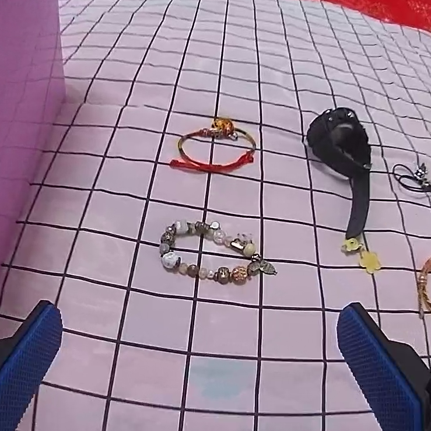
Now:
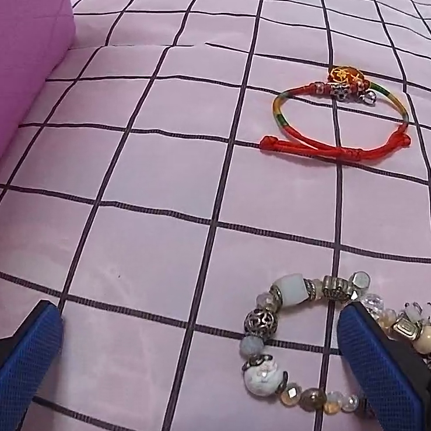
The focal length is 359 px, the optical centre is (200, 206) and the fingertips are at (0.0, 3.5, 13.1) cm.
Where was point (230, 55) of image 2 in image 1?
[157, 113]
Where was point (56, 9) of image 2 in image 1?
[49, 72]
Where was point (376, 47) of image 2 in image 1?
[248, 102]
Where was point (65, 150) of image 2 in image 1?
[71, 165]
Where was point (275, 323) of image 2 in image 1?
[173, 239]
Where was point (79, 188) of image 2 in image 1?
[81, 184]
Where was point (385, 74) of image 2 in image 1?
[249, 120]
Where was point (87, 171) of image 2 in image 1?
[85, 176]
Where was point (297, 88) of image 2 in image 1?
[192, 133]
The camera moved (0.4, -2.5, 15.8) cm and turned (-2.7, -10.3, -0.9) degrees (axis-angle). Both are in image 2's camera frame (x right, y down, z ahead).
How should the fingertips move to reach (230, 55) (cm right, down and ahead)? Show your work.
Match in image 1: (157, 113)
Lens distortion: too large to triangulate
Depth ~ 18.7 cm
Right of the camera ~ 1.6 cm
Down from the camera ~ -8.4 cm
Offset = (right, down, depth) - fingertips = (1.6, -8.4, 18.7) - (0.0, 3.5, 13.1) = (1.6, -11.9, 5.6) cm
Would the fingertips close on that exact spot? no
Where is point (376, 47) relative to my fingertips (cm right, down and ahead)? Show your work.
Match in image 1: (248, 102)
Lens distortion: too large to triangulate
Depth ~ 19.8 cm
Right of the camera ~ 11.5 cm
Down from the camera ~ -10.4 cm
Offset = (right, down, depth) - fingertips = (11.5, -10.4, 19.8) - (0.0, 3.5, 13.1) = (11.5, -13.9, 6.7) cm
Would the fingertips close on that exact spot? no
